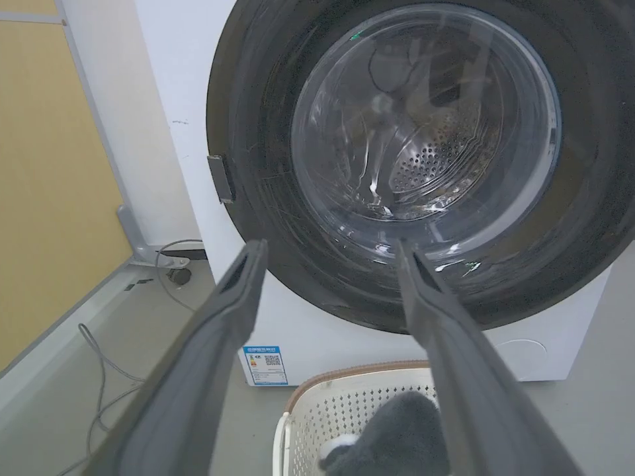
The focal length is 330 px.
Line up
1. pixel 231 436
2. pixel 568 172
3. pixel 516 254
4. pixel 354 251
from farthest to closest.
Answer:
pixel 231 436 > pixel 354 251 > pixel 516 254 > pixel 568 172

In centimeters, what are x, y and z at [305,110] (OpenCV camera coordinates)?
(-1.5, -15.7, 39.4)

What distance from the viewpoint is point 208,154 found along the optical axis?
42.5 centimetres

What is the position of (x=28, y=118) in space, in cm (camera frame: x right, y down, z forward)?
(-68.8, -28.4, 76.9)

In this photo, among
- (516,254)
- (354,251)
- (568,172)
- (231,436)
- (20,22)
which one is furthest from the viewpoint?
(20,22)

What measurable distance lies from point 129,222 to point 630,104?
1.232 meters

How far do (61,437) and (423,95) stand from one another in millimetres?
912

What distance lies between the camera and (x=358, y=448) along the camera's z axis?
0.459 meters

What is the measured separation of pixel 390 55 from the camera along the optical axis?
366mm

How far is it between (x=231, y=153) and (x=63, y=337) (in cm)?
84.2

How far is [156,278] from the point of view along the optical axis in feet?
3.765

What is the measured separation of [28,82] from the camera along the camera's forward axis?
762mm

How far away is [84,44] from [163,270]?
0.717 m

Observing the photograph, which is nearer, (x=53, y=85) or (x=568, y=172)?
(x=568, y=172)

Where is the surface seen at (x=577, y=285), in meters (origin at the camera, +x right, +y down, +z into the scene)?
(0.300, 0.055, 0.349)

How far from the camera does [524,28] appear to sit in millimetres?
299

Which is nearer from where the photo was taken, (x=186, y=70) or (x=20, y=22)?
(x=186, y=70)

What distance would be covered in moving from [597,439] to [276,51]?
76.4 centimetres

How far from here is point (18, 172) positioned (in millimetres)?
760

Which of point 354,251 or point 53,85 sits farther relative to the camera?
point 53,85

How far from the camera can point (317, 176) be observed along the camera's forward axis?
45.0 cm

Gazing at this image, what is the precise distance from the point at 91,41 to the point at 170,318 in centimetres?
79.5

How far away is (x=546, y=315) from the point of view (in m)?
0.498
